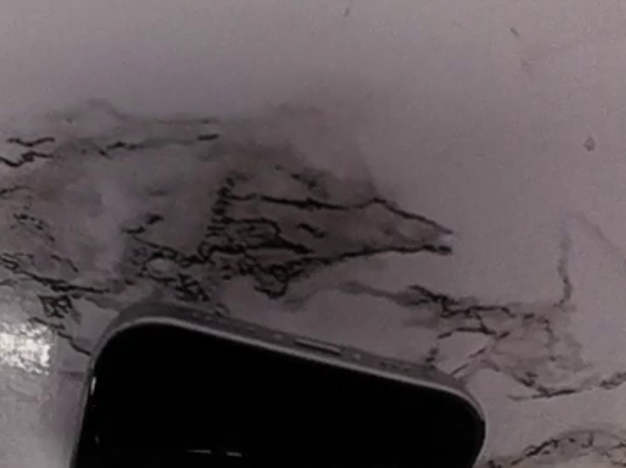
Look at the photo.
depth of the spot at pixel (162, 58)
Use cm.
8.8 cm

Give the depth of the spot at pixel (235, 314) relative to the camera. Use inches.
3.9 in

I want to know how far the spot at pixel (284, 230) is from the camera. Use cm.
9.6 cm

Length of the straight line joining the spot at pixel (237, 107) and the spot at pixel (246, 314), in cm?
3.4 cm

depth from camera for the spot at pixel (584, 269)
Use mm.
104 mm

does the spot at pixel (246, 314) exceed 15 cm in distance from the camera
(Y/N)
N

